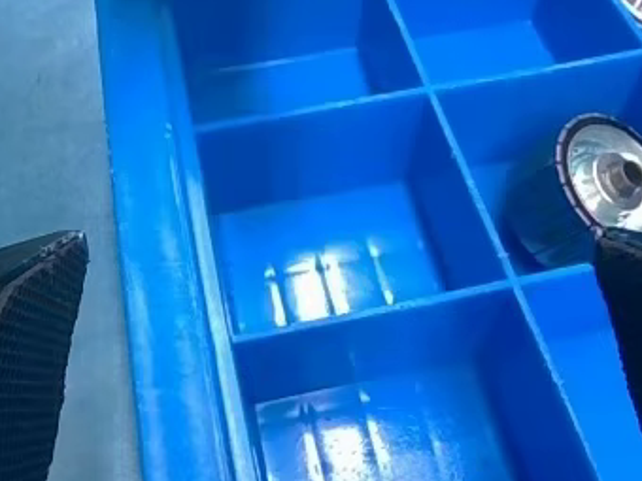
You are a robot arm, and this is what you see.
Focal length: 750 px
| real distance pixel (303,374) to pixel (76,200) | 8.7cm |
| distant one of pixel (303,374), pixel (76,200) | Pixel (76,200) |
| depth to pixel (367,38) | 21.5cm |
| closer to viewer pixel (459,106) vs pixel (4,106) | Pixel (459,106) |
